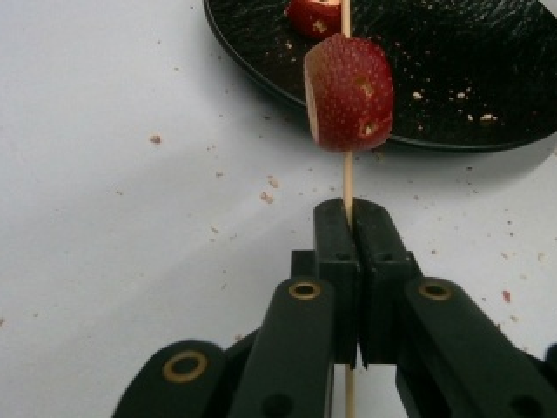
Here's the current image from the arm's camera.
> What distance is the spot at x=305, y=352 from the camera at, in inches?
2.2 in
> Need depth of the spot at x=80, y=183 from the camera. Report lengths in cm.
14.9 cm
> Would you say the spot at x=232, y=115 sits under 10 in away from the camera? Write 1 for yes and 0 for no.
1
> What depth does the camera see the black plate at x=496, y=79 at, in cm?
19.5 cm
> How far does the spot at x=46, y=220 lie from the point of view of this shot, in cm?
14.0 cm
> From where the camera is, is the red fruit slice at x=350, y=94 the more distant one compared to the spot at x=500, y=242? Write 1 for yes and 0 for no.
0
